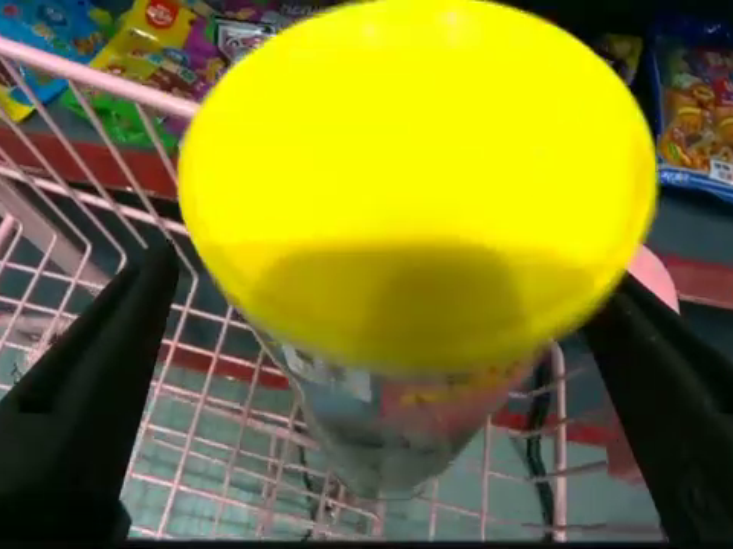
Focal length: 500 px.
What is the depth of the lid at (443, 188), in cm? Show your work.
Physical size ≈ 6.5 cm
Edge pixels: (177, 188), (655, 188)
Apparent size = 655 − 177 = 478 px
Depth = focal length × physical size ÷ apparent size = 500 × 6.5 ÷ 478 = 6.8 cm
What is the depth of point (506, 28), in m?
0.076
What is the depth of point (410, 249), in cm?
6.1
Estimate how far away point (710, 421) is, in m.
0.074
